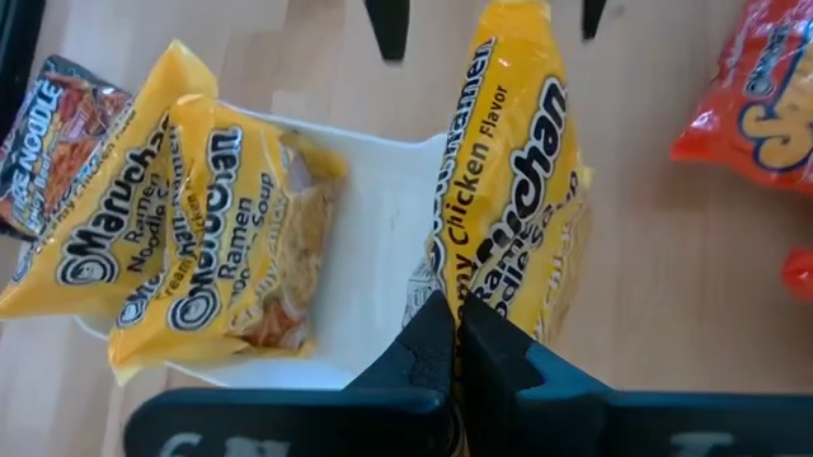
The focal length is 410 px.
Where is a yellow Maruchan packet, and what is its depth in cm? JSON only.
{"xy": [221, 306], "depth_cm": 18.7}
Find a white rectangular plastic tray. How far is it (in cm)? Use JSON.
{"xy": [382, 224], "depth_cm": 26.3}
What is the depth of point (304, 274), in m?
0.239
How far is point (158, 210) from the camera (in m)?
0.205
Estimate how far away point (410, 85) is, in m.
0.277
